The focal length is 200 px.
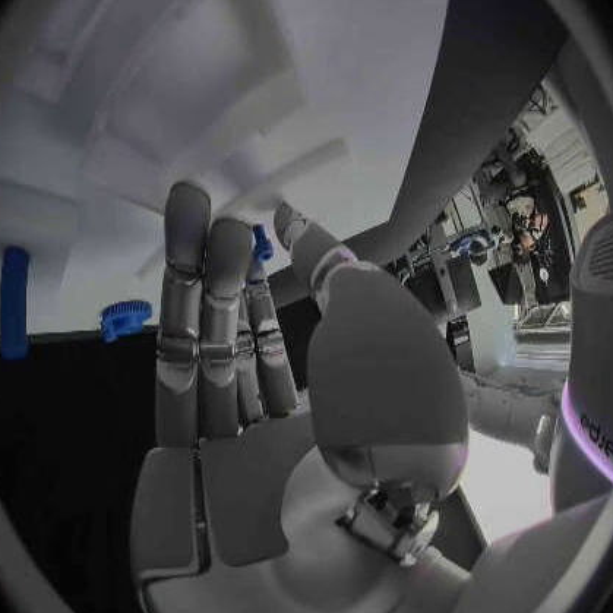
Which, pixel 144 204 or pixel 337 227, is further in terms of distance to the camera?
pixel 337 227

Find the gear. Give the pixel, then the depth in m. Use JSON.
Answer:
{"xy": [126, 318], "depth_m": 0.167}

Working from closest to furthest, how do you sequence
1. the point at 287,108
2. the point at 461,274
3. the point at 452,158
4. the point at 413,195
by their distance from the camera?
1. the point at 287,108
2. the point at 452,158
3. the point at 413,195
4. the point at 461,274

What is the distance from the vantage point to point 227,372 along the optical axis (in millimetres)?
84

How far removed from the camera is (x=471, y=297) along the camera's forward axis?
0.985 metres

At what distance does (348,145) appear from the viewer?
0.095m

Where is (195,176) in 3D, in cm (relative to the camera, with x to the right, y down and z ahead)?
(-5.3, -5.0, 7.7)

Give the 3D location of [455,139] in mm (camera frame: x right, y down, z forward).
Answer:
(124, -108, 111)

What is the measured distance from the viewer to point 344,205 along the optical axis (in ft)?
0.523

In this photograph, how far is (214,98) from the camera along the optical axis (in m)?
0.049

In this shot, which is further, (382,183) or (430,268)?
(430,268)

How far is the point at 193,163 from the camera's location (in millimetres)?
70

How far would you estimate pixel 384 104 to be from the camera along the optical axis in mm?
73

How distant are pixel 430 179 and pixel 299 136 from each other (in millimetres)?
164

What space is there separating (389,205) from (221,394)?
208 mm

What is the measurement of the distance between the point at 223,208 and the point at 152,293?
0.134 meters

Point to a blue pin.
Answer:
[13, 303]

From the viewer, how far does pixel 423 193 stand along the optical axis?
195mm

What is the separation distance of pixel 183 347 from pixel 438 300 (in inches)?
54.58
